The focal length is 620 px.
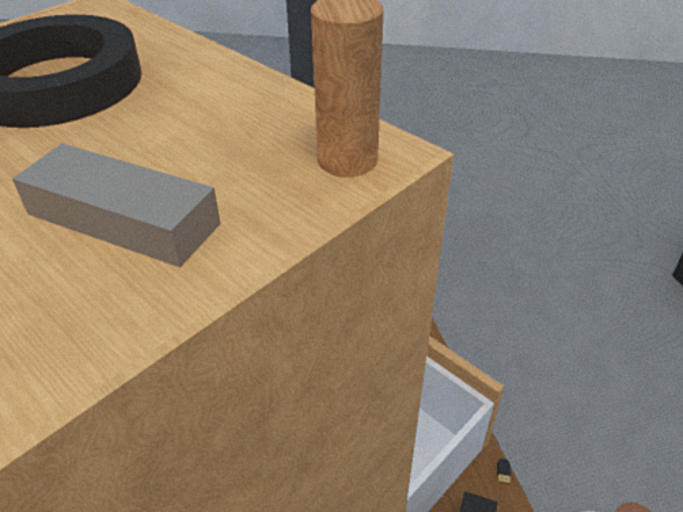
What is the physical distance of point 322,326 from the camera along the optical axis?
32.7 cm

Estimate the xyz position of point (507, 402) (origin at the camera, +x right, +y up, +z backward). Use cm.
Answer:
(44.8, -39.7, -170.4)

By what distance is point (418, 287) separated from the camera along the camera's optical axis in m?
0.395

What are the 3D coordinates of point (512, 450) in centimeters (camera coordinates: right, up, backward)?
(43.4, -49.3, -160.3)

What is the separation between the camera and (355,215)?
1.002 feet

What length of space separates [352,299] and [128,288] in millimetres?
119

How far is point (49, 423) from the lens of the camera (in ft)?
0.729

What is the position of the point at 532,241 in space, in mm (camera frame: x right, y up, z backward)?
(666, 52, -2177)

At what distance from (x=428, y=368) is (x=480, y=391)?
0.072m

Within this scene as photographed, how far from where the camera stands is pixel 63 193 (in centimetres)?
28.4

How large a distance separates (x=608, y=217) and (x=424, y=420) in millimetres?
1692

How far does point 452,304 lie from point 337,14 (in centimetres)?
174.4

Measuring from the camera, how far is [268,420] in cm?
33.2

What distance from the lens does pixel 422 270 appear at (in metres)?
0.387

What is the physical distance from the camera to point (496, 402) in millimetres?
746

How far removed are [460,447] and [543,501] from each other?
92.2cm

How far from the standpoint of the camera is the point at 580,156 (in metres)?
2.547
